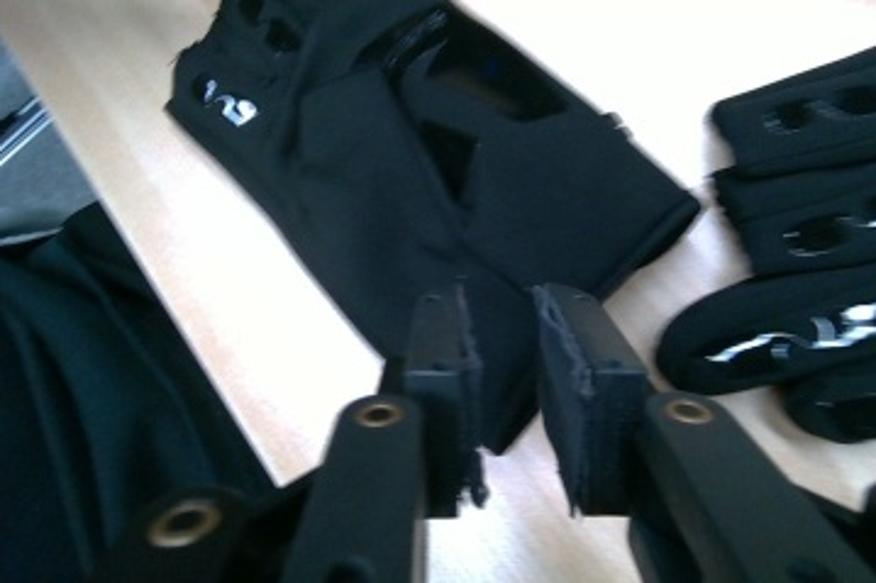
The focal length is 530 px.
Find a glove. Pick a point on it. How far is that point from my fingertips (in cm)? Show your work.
Where the fingertips would meet: pixel (499, 330), depth ~ 11.2 cm
Glove: pixel (845, 325), depth ~ 12.3 cm
Ahead = object depth - fingertip depth = 12.3 - 11.2 = 1.1 cm
Right of the fingertips ~ 8.2 cm
Down from the fingertips ~ 0.0 cm
Total distance = sqrt(ahead**2 + right**2 + down**2) = sqrt(1.1**2 + 8.2**2 + 0.0**2) = 8.3 cm
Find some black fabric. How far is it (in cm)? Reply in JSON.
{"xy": [86, 425], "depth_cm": 20.8}
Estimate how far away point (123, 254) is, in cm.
25.1
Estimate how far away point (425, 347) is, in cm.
8.2
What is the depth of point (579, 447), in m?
0.076
